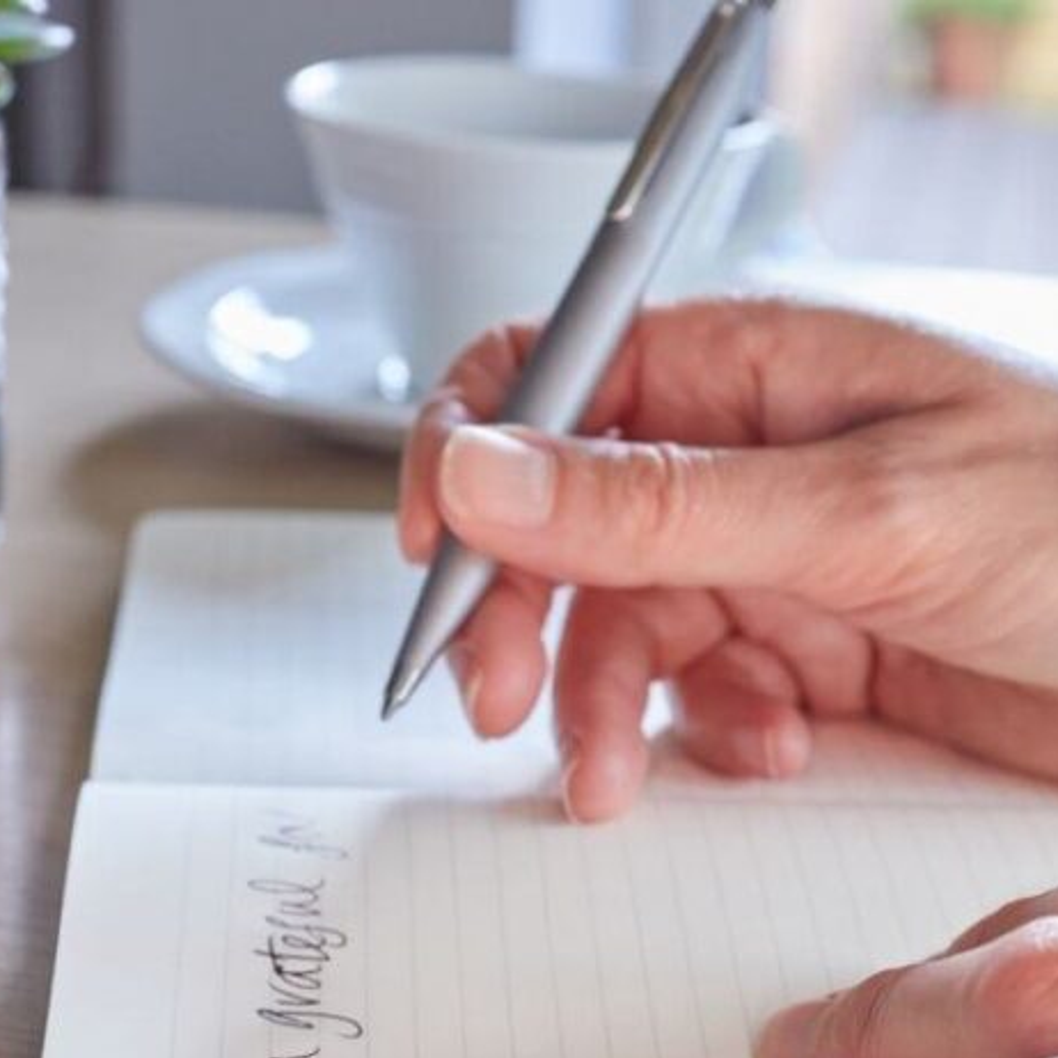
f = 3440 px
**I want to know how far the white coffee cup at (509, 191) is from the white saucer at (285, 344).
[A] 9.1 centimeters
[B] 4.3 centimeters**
[A]

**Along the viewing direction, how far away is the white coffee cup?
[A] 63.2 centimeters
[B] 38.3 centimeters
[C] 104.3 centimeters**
[A]

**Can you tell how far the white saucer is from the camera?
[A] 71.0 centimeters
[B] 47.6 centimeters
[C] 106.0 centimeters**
[A]

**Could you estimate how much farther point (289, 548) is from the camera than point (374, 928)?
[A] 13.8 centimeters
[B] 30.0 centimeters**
[A]

